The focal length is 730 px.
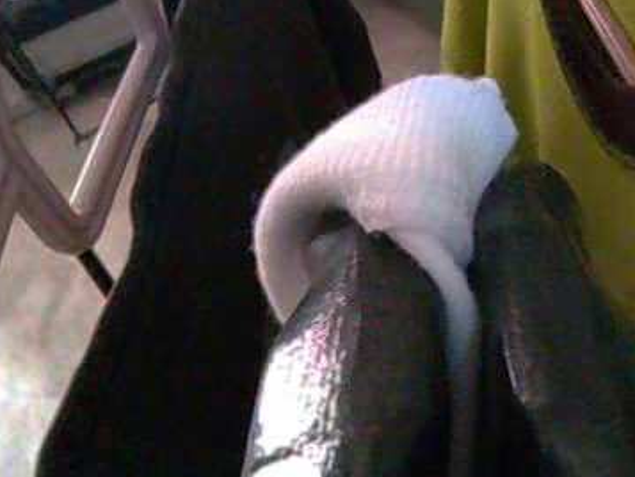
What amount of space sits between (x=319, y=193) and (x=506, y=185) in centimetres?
2.0

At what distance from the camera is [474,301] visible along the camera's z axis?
0.221 ft

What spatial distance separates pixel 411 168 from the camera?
0.070 meters

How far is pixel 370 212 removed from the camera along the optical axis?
6.9 cm

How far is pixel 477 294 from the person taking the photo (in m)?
0.068

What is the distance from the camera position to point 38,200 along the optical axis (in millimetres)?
144

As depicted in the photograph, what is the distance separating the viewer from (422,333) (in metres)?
0.062

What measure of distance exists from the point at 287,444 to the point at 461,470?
1.9cm

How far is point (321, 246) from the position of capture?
76 mm

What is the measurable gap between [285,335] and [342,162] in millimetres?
18

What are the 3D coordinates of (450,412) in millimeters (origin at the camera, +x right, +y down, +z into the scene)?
(12, 15, 63)

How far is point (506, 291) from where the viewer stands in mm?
64

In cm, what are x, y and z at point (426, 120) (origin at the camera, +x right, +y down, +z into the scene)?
(1.1, -1.2, 7.4)

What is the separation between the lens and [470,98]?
78 mm

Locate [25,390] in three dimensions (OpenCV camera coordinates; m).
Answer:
(-0.358, 0.186, 0.957)
